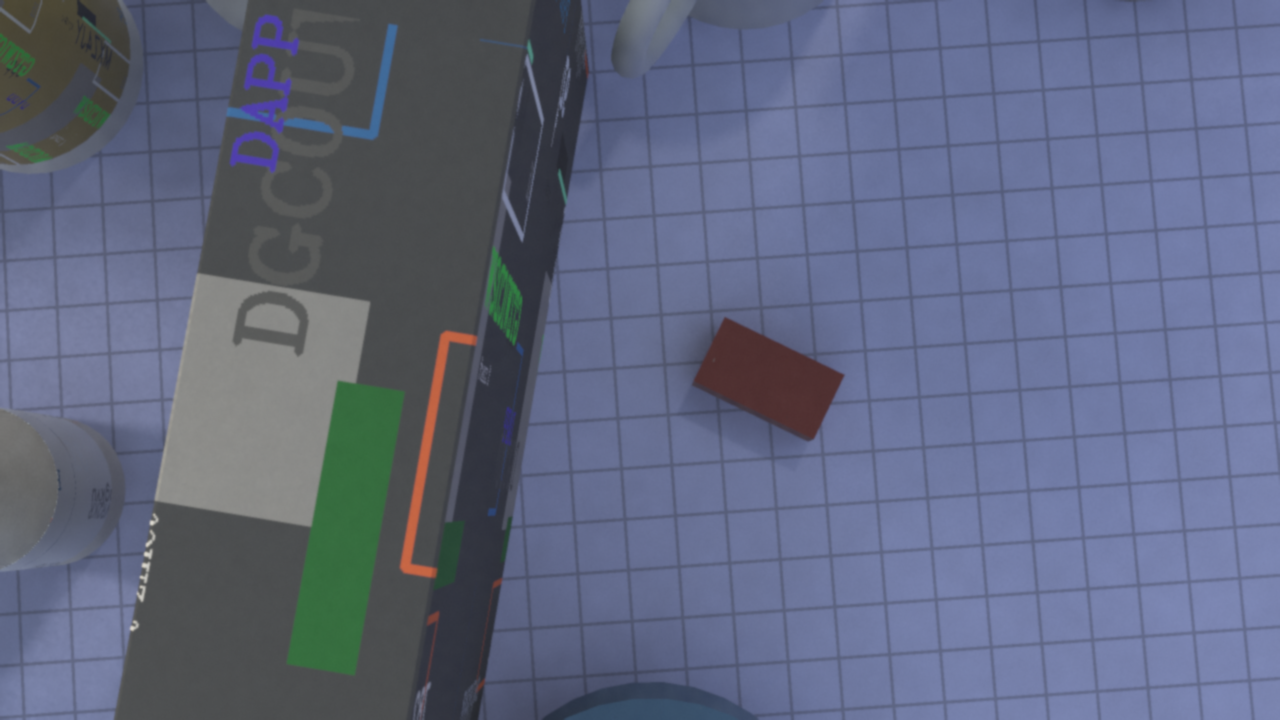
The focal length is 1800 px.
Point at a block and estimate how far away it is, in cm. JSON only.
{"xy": [768, 380], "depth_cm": 54.2}
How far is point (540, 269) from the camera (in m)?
0.504
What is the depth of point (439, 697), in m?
0.413
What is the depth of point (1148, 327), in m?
0.563
